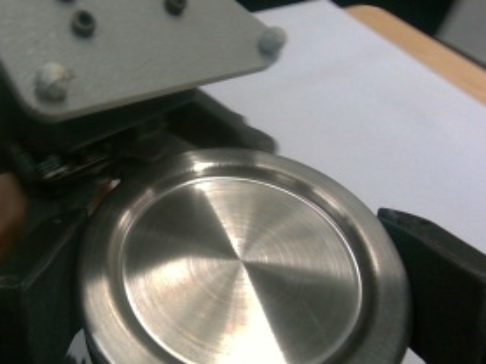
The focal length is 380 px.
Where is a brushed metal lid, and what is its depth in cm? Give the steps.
Pixel: (245, 293)
Edge pixels: (83, 283), (406, 283)
Apparent size = 406 - 83 = 323 px
Actual size ≈ 6.4 cm
Depth = focal length × actual size / apparent size = 380 × 6.4 / 323 = 7.5 cm
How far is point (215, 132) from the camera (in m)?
0.14
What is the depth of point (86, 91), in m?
0.07
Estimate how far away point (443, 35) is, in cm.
154.8
